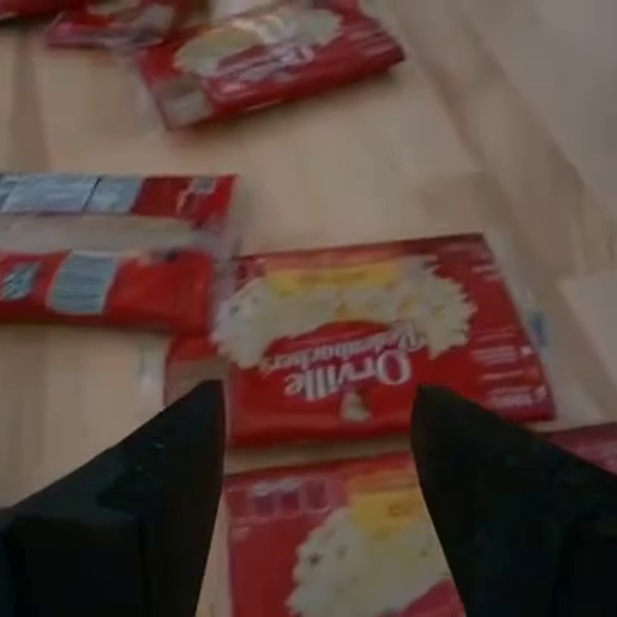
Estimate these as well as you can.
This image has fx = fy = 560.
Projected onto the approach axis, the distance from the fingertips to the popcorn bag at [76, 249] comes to 0.175 m.
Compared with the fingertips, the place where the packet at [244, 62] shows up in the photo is higher.
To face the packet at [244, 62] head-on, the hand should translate 0.032 m to the left and 0.086 m up.
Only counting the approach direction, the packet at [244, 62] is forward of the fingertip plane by 0.294 m.
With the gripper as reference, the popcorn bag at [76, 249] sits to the left.
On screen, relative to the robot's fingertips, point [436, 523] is lower.
